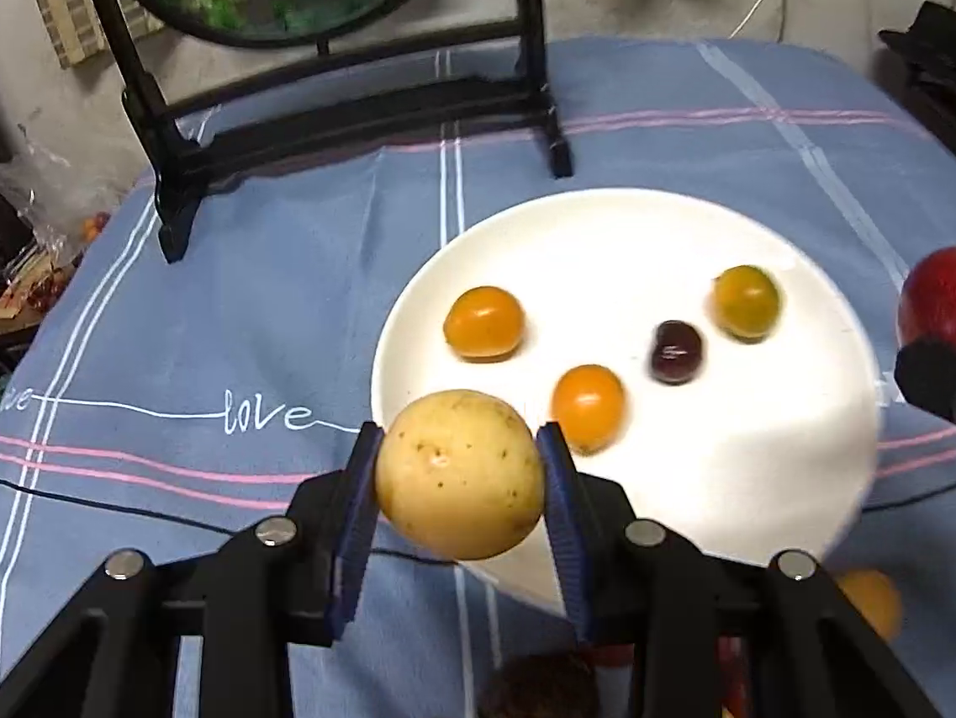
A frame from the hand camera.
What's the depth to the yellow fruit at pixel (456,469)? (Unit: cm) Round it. 9
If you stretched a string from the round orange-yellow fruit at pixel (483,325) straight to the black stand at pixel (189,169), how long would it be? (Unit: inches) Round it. 13
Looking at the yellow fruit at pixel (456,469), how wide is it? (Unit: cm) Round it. 3
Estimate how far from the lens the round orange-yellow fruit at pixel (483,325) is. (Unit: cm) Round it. 25
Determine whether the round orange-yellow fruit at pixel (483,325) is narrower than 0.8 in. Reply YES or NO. NO.
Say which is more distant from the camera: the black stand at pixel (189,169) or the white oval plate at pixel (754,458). black stand
